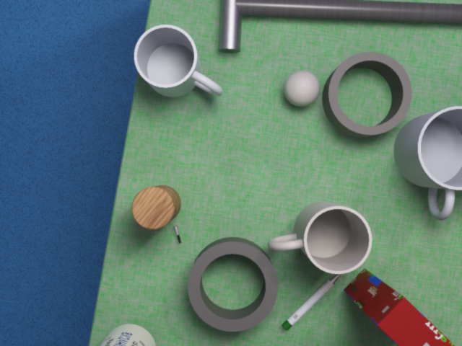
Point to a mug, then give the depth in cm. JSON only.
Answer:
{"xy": [328, 237], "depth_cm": 71.1}

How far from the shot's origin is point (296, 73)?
2.232ft

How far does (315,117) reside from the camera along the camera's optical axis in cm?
71.4

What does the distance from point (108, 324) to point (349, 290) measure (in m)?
0.298

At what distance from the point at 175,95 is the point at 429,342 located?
39.2cm

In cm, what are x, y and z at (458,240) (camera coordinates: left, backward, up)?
(-28.1, -71.5, -8.3)

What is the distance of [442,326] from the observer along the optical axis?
2.345 feet

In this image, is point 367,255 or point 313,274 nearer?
point 367,255

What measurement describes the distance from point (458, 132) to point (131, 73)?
3.006ft

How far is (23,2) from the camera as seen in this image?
56.49 inches

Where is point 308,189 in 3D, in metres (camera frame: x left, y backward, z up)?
(-0.096, -0.715, -0.021)

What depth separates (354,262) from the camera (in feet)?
2.070

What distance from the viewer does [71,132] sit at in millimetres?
1436

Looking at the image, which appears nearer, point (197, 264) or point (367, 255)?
point (367, 255)

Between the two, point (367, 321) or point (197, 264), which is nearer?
point (197, 264)

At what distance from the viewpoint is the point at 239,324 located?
0.667 m

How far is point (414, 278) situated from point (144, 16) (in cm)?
99.1

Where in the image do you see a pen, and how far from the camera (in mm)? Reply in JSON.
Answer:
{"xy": [310, 303], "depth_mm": 705}

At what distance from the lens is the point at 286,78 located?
2.262ft
